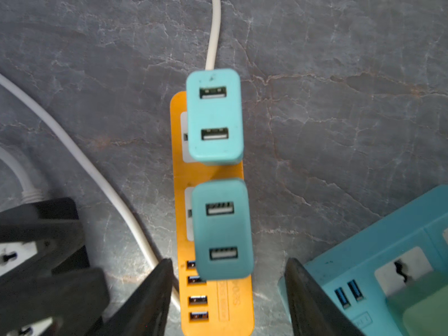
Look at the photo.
Decreasing the gripper's distance from the blue power strip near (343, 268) requires a lateral move to the right.
Horizontal move in the image needed to bring the teal adapter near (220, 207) to the blue power strip: right.
Looking at the image, the blue power strip is positioned relative to the teal adapter in this vertical direction: down.
the depth move for the teal adapter to reach the blue power strip, relative to the camera, is farther
